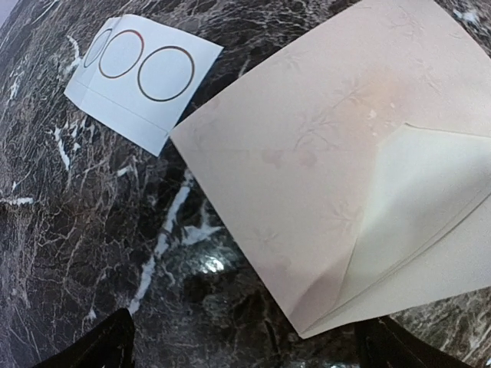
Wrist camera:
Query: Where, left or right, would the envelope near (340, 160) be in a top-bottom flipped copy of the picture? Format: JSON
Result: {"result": "right"}
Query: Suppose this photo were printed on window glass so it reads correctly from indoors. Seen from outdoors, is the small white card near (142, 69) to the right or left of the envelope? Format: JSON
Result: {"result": "right"}
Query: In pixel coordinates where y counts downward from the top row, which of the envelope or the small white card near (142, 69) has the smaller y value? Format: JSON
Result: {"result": "the small white card"}
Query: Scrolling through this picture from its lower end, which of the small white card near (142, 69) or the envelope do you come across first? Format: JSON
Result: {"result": "the envelope"}
